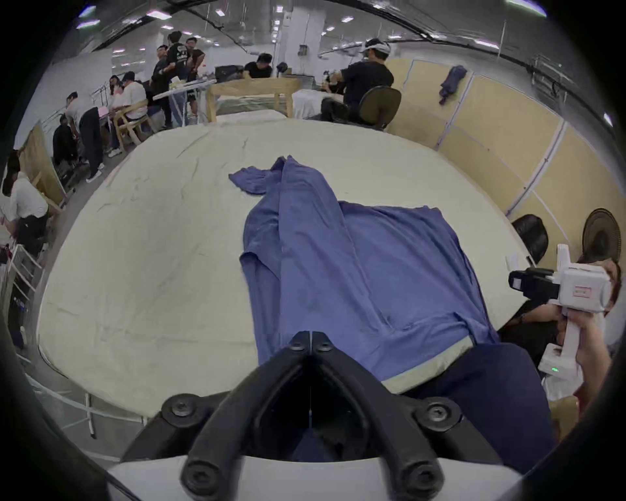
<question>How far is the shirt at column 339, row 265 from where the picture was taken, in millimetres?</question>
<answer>304 millimetres</answer>
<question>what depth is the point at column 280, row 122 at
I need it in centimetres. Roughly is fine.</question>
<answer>78 centimetres</answer>
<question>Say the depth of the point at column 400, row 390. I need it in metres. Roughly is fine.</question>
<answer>0.20 metres</answer>
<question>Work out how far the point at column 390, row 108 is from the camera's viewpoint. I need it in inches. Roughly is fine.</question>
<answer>47 inches</answer>
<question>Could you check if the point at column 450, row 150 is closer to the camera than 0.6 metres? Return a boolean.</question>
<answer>false</answer>
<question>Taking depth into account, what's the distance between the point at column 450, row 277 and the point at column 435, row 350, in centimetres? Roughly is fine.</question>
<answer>17 centimetres</answer>
